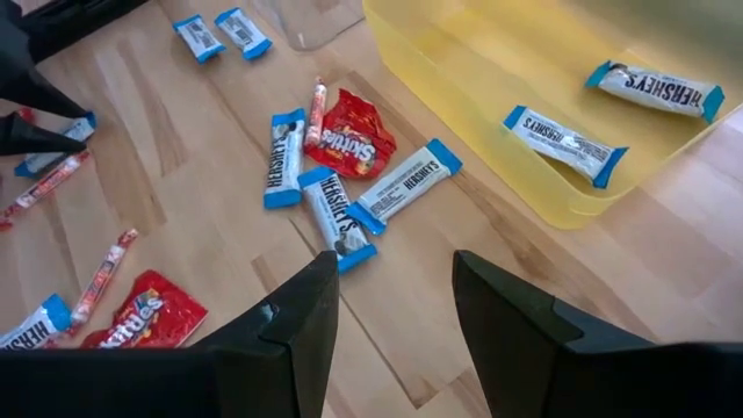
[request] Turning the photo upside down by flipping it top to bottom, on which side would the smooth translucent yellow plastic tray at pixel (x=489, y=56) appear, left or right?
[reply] right
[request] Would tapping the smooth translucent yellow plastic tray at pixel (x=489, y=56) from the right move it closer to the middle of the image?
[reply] yes
